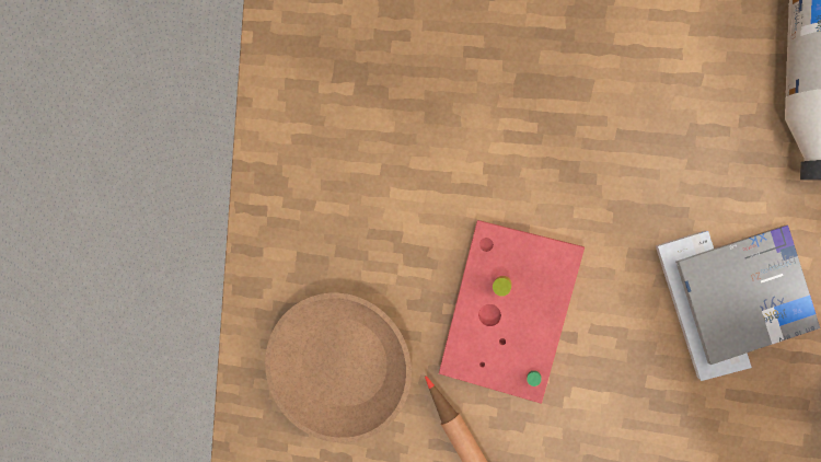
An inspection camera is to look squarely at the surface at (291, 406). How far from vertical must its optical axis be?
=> 46 deg
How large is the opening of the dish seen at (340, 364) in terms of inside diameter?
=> 12.2 centimeters
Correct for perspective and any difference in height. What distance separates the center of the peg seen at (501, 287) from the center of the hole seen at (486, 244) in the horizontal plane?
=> 3.6 centimeters
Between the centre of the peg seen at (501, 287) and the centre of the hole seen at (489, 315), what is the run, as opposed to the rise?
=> 2.8 centimeters
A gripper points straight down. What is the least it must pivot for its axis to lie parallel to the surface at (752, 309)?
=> 79 deg
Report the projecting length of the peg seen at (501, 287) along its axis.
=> 1.7 centimeters
